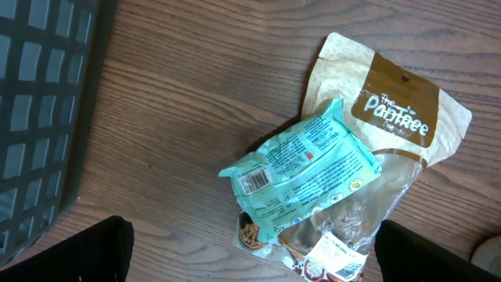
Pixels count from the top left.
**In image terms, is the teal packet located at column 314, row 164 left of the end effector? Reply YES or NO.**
NO.

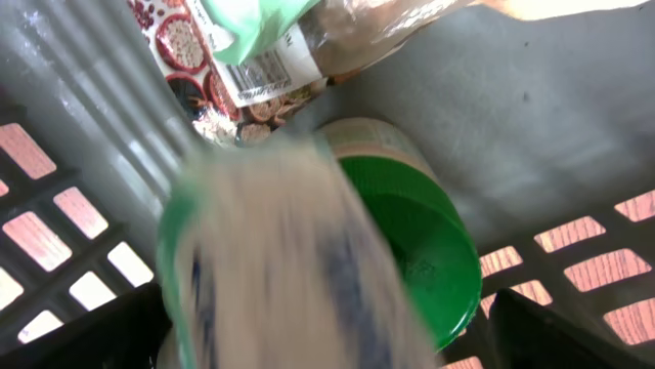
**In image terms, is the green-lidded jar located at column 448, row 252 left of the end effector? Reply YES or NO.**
NO.

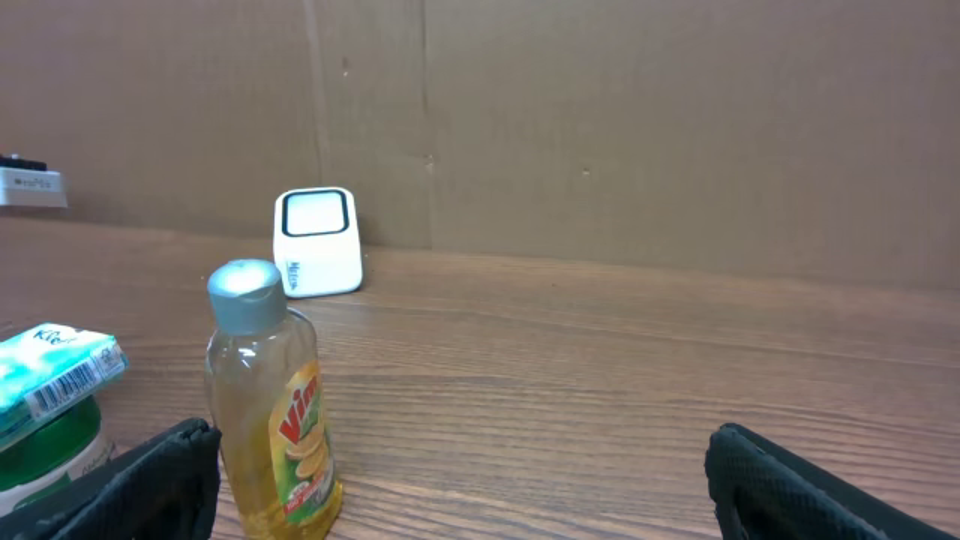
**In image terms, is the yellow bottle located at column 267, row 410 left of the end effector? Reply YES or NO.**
YES.

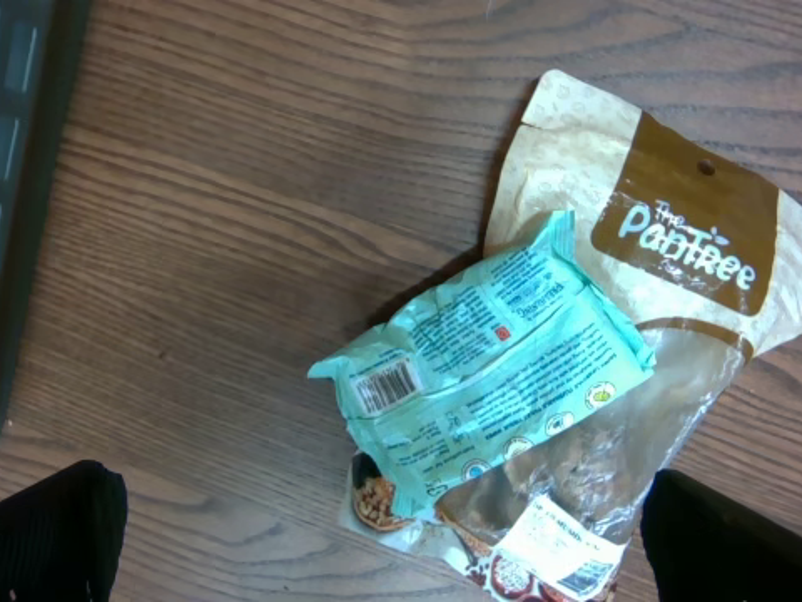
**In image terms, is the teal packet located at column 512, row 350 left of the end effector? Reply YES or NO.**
NO.

